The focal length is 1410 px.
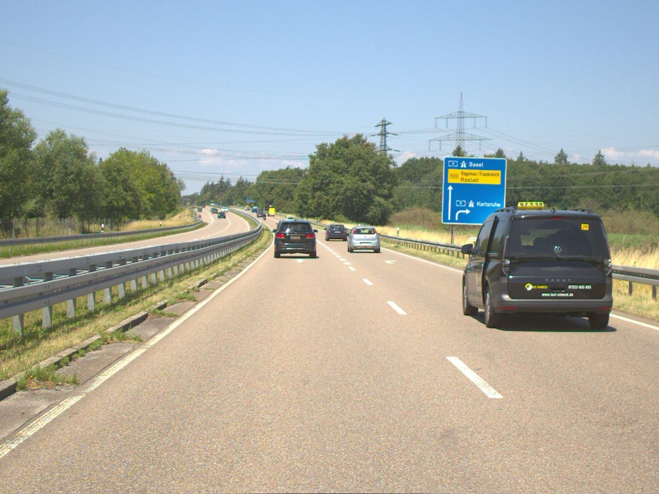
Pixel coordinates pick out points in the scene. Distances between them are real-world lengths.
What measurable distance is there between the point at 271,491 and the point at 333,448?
1551 mm

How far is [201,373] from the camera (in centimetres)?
1405

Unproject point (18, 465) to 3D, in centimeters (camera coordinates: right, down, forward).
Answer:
(-192, 135, 873)

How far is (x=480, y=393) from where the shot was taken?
1263 centimetres

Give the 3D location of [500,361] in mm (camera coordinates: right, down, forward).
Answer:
(1888, 1254, 15623)

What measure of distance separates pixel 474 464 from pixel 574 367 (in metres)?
6.32

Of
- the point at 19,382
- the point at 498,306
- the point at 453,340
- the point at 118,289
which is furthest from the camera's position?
the point at 118,289

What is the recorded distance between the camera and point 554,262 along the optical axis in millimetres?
19641

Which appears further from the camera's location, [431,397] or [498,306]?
[498,306]

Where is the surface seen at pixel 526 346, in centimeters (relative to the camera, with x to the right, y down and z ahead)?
(244, 122, 1747)

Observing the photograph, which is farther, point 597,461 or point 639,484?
point 597,461

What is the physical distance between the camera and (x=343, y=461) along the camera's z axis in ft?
29.8

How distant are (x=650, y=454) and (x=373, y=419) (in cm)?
235

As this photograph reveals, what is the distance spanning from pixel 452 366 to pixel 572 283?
16.7 ft

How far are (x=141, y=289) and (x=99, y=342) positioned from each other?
1105 centimetres

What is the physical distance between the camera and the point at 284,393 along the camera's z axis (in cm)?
1248

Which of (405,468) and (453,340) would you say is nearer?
(405,468)

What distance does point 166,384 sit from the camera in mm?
13005

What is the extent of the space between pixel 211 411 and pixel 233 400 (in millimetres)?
707

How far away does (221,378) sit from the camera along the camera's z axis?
1358cm

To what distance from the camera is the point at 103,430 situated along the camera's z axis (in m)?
10.3

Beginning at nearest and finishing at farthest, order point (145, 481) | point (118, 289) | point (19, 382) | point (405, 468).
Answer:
point (145, 481) < point (405, 468) < point (19, 382) < point (118, 289)

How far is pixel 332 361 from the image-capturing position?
15.3m
